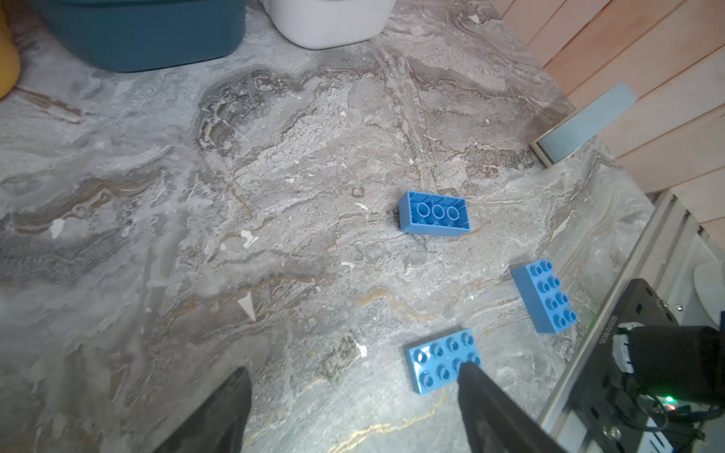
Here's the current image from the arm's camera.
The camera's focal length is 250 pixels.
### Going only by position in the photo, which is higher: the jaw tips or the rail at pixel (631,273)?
the rail at pixel (631,273)

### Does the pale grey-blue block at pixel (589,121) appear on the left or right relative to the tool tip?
right

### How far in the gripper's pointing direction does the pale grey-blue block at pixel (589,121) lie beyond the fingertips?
about 0.264 meters

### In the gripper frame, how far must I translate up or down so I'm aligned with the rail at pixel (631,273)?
down by 0.104 meters

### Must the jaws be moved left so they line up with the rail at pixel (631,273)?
no

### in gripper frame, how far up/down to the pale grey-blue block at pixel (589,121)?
up by 0.060 meters

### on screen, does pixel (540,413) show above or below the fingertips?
below

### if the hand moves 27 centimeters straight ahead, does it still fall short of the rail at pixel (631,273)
no

